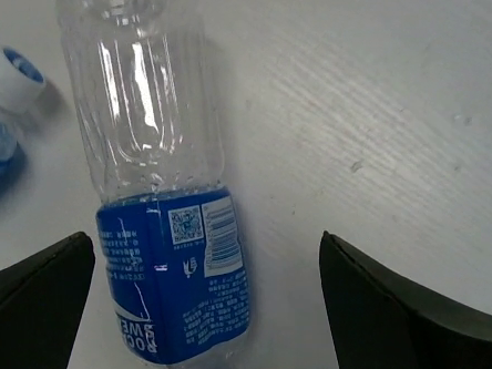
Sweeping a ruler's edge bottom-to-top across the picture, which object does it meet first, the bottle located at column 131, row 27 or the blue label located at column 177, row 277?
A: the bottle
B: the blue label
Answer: B: the blue label
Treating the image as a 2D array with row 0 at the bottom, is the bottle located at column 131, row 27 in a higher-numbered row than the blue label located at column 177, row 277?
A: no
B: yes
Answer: B: yes
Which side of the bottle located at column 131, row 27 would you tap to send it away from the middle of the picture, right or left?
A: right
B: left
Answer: A: right
